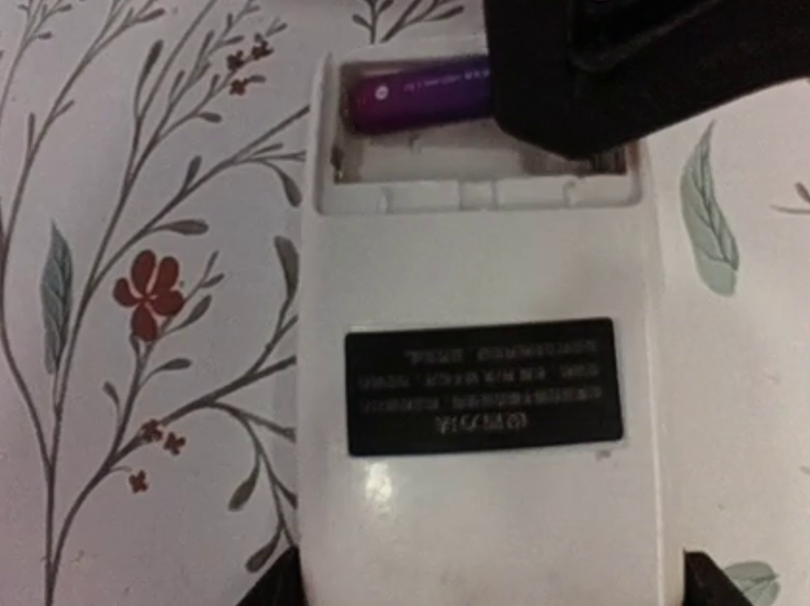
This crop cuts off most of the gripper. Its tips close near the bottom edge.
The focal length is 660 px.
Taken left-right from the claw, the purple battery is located 8 mm to the left.
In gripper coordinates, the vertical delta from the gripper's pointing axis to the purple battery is 67 mm up.
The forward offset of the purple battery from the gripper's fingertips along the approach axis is 38 mm.
